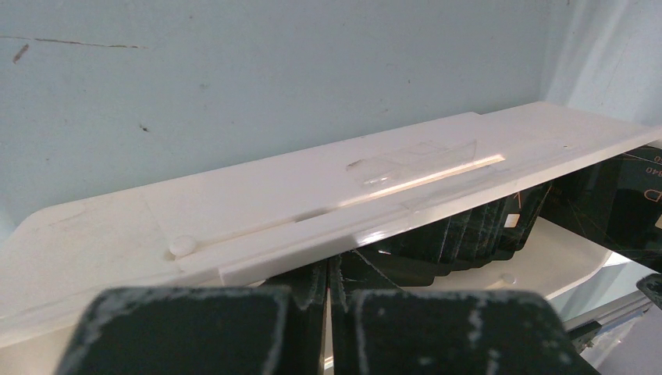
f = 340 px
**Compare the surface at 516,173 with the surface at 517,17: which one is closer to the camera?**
The surface at 516,173

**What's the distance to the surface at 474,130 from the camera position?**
14.9 cm

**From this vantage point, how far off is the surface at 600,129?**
14.2 cm

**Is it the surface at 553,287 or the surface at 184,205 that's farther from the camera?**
The surface at 553,287

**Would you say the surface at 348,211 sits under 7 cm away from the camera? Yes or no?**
No

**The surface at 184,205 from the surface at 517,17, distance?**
16.7 cm

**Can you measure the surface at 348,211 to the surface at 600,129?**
12.2 cm

